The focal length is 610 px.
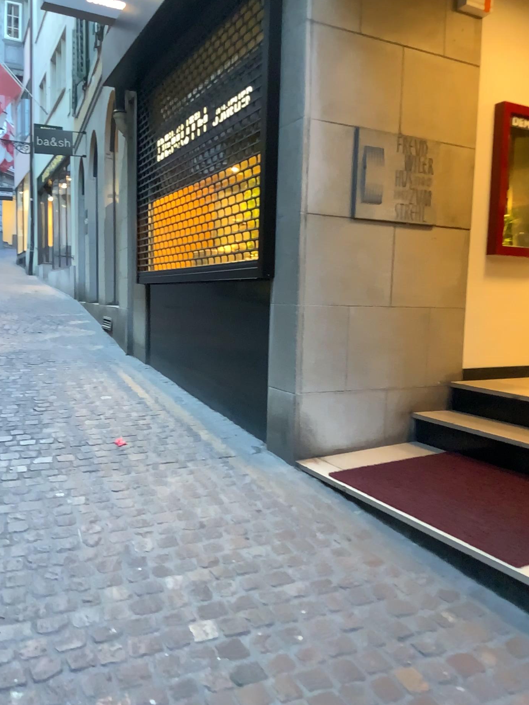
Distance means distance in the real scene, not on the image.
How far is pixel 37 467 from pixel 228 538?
1.28 m

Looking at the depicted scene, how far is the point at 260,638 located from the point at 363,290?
2187 mm

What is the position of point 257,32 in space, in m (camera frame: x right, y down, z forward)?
(-0.04, -1.91, 3.60)

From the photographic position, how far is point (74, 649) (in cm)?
181

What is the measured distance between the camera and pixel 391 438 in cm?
375

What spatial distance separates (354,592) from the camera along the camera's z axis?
7.12 ft

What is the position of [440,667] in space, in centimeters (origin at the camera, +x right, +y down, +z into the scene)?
(52, 93, 180)

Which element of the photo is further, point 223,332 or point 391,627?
point 223,332

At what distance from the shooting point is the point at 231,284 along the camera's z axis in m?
4.11

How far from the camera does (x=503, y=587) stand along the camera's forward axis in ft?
7.19

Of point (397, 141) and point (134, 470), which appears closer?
point (134, 470)

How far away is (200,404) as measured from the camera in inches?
183

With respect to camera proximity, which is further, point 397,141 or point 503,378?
point 503,378

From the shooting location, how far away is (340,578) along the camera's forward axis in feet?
7.41

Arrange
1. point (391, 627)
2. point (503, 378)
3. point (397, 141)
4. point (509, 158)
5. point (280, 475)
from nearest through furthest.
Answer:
point (391, 627) → point (280, 475) → point (397, 141) → point (503, 378) → point (509, 158)

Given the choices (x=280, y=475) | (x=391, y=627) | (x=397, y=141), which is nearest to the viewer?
(x=391, y=627)

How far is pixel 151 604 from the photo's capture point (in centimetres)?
205

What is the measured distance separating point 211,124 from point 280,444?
2.31 meters

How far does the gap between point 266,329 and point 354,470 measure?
994 millimetres

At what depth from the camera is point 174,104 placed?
4.91 m

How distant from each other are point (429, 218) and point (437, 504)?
6.09 feet

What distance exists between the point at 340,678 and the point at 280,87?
300 centimetres

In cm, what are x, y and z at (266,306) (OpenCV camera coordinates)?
(1, -28, 372)
